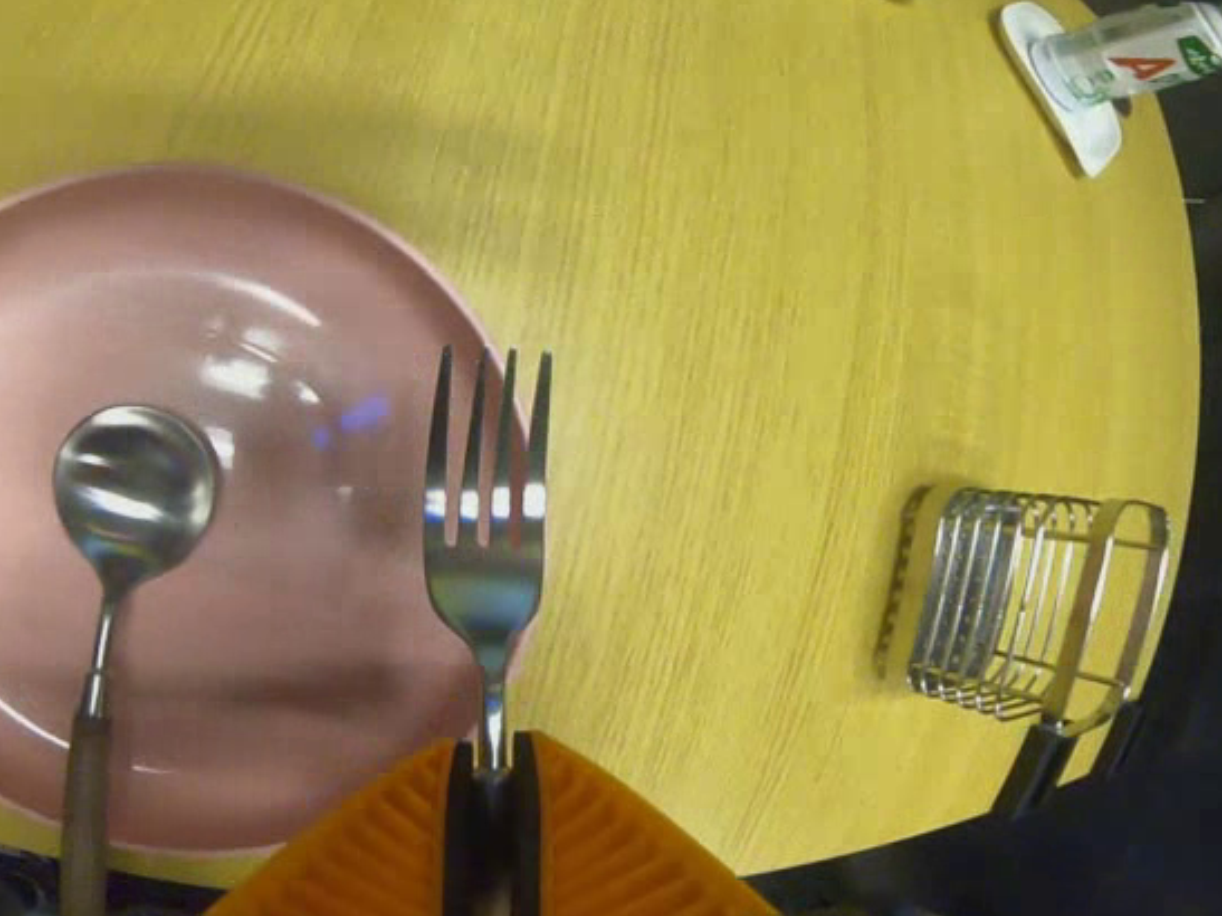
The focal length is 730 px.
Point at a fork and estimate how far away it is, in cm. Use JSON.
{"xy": [479, 530], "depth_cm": 14.8}
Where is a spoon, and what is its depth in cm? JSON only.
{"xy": [132, 474], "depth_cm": 17.6}
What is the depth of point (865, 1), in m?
0.279
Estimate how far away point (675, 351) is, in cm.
24.3
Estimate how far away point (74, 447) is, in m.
0.171
